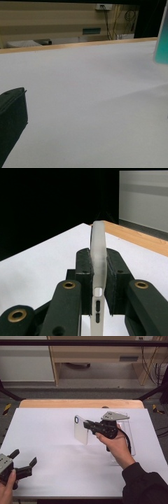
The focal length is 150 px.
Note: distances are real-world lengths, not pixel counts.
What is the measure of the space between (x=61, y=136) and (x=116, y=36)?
172.6 cm

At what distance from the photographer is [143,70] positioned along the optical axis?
37.7 centimetres

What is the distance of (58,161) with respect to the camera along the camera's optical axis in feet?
0.56

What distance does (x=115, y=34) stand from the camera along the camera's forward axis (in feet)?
5.74

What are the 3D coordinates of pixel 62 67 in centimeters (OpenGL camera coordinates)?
(-5.0, 3.9, -35.9)

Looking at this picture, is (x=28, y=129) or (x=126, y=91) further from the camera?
(x=126, y=91)

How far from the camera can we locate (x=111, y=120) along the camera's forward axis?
22.8 centimetres

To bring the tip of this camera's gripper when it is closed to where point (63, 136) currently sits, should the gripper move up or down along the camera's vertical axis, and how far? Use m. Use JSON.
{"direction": "down", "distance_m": 0.061}

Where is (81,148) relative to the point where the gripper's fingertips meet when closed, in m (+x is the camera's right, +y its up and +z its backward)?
(-0.011, -0.071, -0.072)

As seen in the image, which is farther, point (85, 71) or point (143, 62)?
point (143, 62)

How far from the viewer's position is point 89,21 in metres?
1.54

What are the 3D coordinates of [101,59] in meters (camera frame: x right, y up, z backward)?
(0.046, 0.065, -0.414)

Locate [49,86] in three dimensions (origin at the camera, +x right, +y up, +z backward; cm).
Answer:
(-6.5, -0.5, -29.1)

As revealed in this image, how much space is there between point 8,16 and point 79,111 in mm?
1312

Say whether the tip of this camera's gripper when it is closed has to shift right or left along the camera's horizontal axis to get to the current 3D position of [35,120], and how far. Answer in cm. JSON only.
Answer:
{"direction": "left", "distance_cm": 7.6}

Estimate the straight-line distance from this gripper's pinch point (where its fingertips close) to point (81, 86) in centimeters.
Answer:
18.5

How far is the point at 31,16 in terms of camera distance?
1302 mm

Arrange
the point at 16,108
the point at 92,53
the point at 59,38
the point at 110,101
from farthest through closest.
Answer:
the point at 59,38
the point at 92,53
the point at 110,101
the point at 16,108

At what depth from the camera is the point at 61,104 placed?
0.819 ft

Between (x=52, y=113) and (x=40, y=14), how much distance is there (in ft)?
4.32

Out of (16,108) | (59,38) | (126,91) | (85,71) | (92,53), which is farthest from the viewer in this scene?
(59,38)

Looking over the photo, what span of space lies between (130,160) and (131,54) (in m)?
0.35

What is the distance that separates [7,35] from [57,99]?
51.15 inches

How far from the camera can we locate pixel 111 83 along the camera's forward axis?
1.031 feet

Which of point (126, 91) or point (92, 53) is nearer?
point (126, 91)

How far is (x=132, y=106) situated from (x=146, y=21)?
1.38m

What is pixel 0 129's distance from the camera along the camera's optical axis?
65 mm
